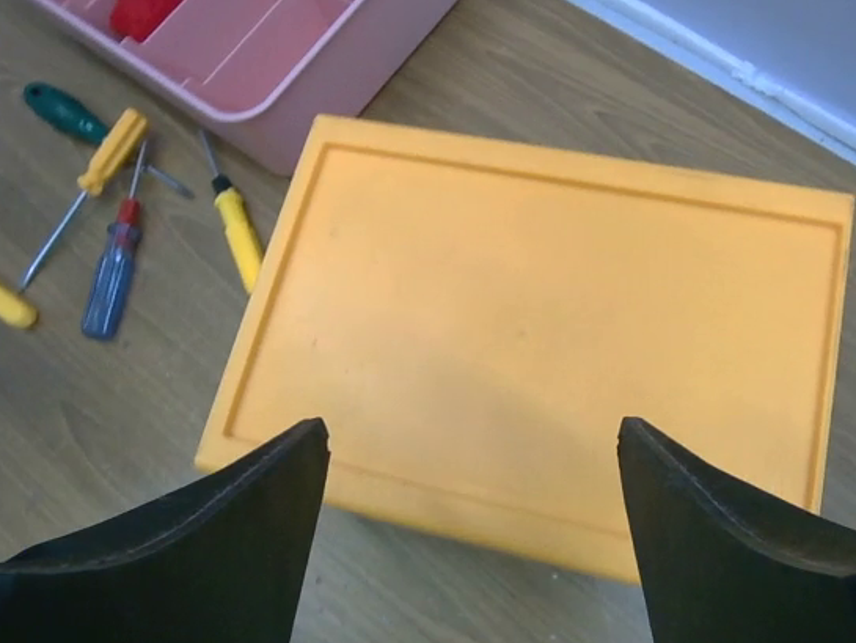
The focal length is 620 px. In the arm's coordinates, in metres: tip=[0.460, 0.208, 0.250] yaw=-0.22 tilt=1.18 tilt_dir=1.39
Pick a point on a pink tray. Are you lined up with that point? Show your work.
Pink tray: at (263, 51)
Spot straight below the gripper: (502, 474)
Error right in the image ≈ -0.164 m
Error up in the image ≈ 0.293 m
Image right, in the arm's axes = (cos(yaw), sin(yaw)) = (cos(-0.22), sin(-0.22)) = (0.976, -0.218)
Image up, in the arm's axes = (-sin(yaw), cos(yaw)) = (0.218, 0.976)
Move = error right × image right + error up × image up = -0.164 × (0.976, -0.218) + 0.293 × (0.218, 0.976) = (-0.096, 0.322) m
New position = tip + move = (0.460, 0.208) + (-0.096, 0.322) = (0.364, 0.530) m
Length of the move = √((-0.096)² + 0.322²) = 0.336 m
Lined up (within 0.02 m)? 0.336 ≥ 0.02, so no
